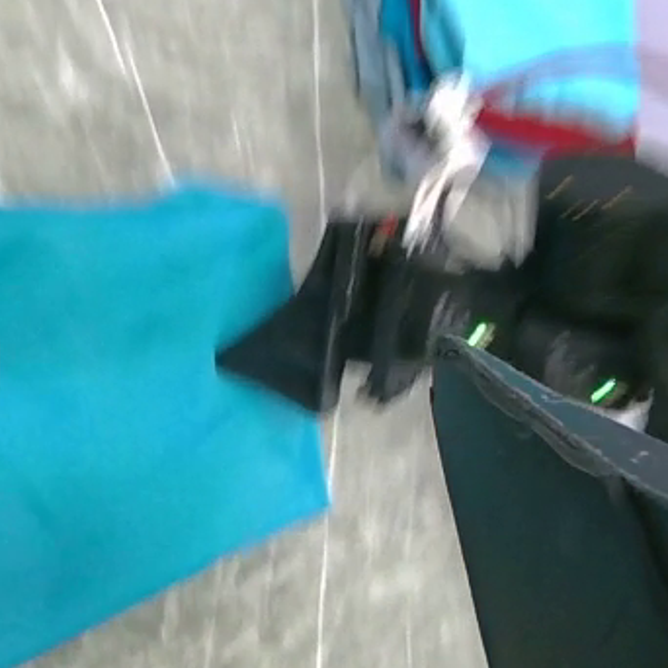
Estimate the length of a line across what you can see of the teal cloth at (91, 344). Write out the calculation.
Actual size ≈ 20.7 cm
Edge pixels: (52, 206), (161, 589)
Apparent size = √((161 - 52)² + (589 - 206)²) = 398 px
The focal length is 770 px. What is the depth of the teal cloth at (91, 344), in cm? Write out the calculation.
Distance from the camera = focal length · actual size / apparent size = 770 · 20.7 / 398 = 40.0 cm
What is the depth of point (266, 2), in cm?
57.2
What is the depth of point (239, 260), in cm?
44.9
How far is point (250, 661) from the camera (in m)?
0.424
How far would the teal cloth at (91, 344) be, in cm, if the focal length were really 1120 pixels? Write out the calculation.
Distance from the camera = focal length · actual size / apparent size = 1120 · 20.7 / 398 = 58.3 cm
